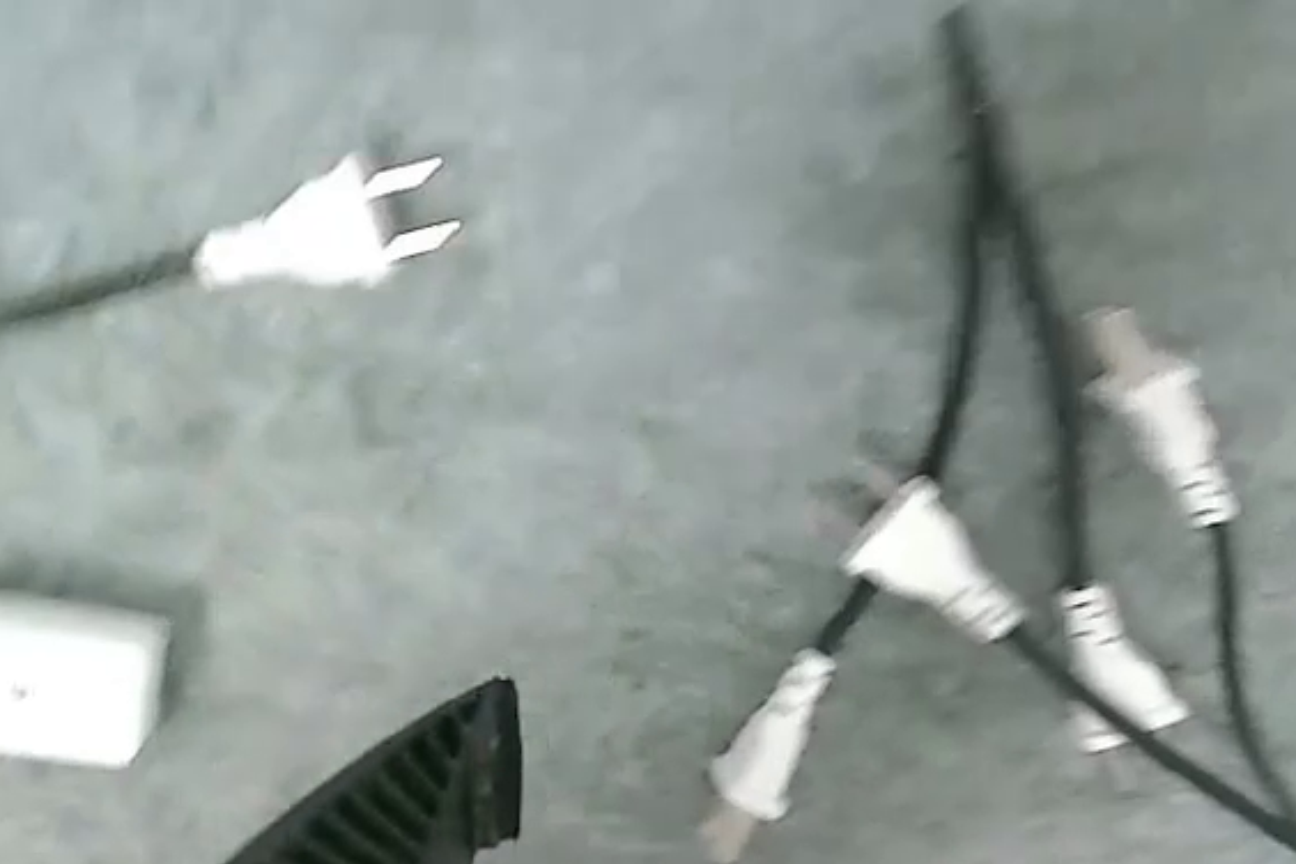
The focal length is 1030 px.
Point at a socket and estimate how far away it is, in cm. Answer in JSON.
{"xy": [21, 679], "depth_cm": 24.6}
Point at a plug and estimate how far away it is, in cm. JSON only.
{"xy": [318, 228], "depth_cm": 22.9}
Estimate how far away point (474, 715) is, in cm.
12.5
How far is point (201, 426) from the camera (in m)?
0.240
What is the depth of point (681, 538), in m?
0.249
